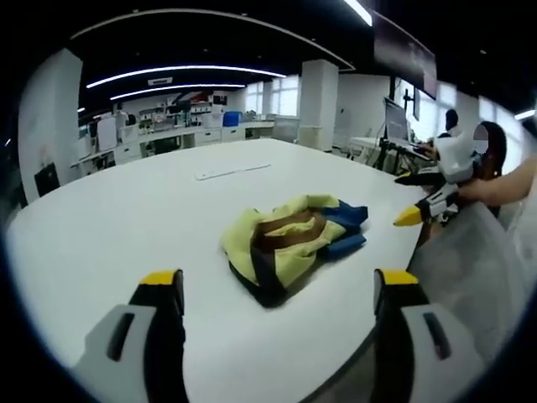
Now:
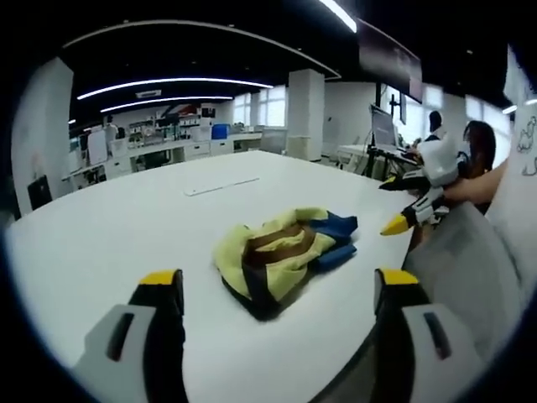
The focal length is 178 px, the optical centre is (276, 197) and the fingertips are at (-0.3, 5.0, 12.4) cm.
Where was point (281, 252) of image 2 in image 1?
[291, 237]
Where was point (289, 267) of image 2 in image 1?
[298, 253]
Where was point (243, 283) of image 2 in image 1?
[251, 268]
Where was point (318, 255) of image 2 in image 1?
[328, 243]
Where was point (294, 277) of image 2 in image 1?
[303, 263]
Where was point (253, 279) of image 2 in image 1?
[261, 264]
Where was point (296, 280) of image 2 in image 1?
[305, 267]
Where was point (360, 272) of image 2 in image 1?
[369, 262]
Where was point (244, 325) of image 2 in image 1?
[250, 312]
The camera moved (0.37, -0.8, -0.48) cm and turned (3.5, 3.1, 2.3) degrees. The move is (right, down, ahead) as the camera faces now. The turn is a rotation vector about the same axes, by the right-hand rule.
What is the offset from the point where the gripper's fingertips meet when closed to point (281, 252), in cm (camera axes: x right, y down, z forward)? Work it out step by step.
Same point in image 1: (291, 237)
Lens distortion: small
With the camera's turn undone = (291, 237) rotated by (-3.5, -3.1, -2.3) degrees = (283, 248)
Shift in y = 248 - 252 = -4 px, too small to triangulate
Estimated depth ≈ 24.4 cm
Right of the camera ≈ 0.7 cm
Down from the camera ≈ 7.8 cm
From the fingertips = (right, down, depth) - fingertips = (0.7, 7.8, 24.4) - (-0.3, 5.0, 12.4) = (1.0, 2.8, 12.0) cm
Between the fingers? no
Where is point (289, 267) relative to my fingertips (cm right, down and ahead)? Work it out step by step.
Same point in image 1: (298, 253)
Lens distortion: small
With the camera's turn undone = (298, 253) rotated by (-3.5, -3.1, -2.3) degrees = (291, 264)
Shift in y = 264 - 267 = -3 px, too small to triangulate
Estimated depth ≈ 22.8 cm
Right of the camera ≈ 1.7 cm
Down from the camera ≈ 9.6 cm
From the fingertips = (right, down, depth) - fingertips = (1.7, 9.6, 22.8) - (-0.3, 5.0, 12.4) = (2.0, 4.6, 10.4) cm
Between the fingers? no
